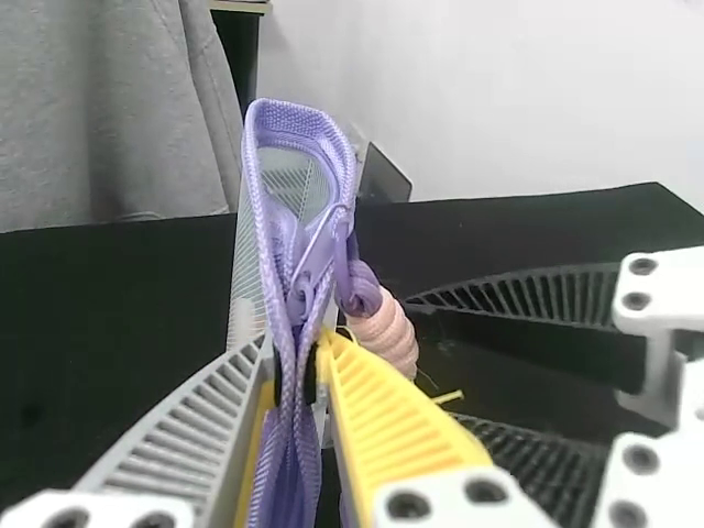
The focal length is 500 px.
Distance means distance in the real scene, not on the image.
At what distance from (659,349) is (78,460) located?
11.58 inches

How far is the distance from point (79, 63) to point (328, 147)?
0.398 m

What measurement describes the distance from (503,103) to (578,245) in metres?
0.502

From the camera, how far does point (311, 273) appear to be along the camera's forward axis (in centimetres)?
13.4

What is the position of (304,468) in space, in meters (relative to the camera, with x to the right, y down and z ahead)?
(-0.009, 0.055, 0.132)

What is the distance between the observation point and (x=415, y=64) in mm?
1164

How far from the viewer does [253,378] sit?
0.350 feet

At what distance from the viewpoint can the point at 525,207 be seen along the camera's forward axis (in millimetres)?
591

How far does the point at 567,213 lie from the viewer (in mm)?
588

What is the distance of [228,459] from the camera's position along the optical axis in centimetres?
8.6

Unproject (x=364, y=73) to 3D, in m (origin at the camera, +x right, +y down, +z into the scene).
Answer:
(0.067, -0.504, 1.370)

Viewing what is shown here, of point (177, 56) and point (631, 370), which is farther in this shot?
point (177, 56)

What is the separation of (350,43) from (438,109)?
0.420 m

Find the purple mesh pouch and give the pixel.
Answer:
(288, 165)

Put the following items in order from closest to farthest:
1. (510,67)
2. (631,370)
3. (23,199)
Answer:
(631,370)
(23,199)
(510,67)

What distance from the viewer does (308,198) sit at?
0.157 meters

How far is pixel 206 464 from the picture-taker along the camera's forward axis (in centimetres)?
8.4

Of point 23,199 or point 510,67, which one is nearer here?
point 23,199
